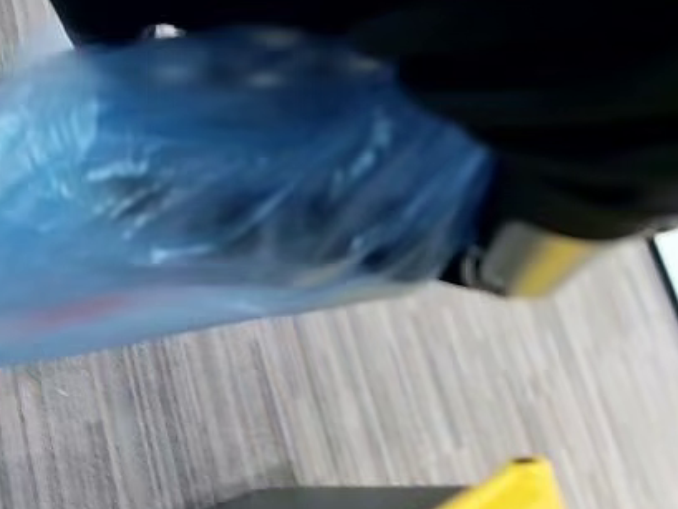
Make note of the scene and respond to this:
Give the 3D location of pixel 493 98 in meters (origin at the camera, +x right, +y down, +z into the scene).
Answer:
(0.019, -0.020, 0.069)

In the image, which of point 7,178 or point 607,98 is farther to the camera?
point 7,178

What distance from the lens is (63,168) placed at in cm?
8.4

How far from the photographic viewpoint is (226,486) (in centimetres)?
72.6

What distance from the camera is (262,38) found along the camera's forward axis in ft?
0.30

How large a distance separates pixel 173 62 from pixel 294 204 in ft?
0.11

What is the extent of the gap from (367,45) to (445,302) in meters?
1.15

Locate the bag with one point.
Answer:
(95, 213)

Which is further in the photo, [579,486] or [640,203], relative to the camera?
[579,486]

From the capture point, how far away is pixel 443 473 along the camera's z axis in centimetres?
104.5

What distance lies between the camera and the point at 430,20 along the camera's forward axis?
0.215 ft

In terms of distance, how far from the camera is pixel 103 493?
0.61 metres

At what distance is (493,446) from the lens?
1.18 meters

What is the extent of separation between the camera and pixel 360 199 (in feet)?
0.35

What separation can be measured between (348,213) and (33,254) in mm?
60

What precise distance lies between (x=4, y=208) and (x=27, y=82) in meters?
0.02

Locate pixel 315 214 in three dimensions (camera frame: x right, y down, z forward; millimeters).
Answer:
(-5, -8, 106)

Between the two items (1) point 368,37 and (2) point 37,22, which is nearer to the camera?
(1) point 368,37
